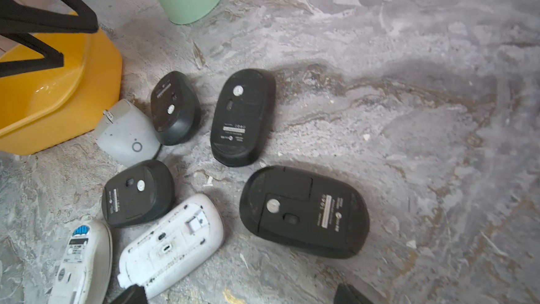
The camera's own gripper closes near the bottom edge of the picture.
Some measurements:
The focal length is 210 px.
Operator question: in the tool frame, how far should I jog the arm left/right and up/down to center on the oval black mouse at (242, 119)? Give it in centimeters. left 0.1 centimeters and up 4.6 centimeters
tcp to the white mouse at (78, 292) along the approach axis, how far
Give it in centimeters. 6.2 centimeters
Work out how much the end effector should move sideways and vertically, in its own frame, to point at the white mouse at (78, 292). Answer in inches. left 6.0 inches and down 3.4 inches
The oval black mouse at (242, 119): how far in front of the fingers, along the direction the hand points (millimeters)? 138 millimeters
